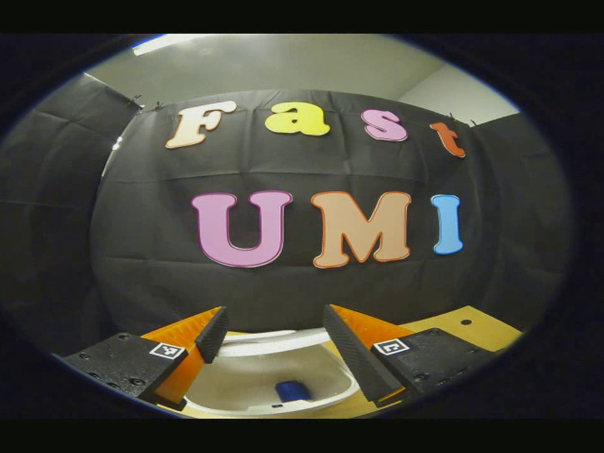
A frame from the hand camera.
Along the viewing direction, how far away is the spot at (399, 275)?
23.9 inches.

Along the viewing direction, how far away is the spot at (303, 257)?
22.9 inches.

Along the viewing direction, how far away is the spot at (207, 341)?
3.5 inches.

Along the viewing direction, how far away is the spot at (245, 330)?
21.5 inches.

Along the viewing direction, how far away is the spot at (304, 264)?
22.9 inches.

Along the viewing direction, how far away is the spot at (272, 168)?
23.4 inches.

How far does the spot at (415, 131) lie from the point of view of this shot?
26.5 inches.

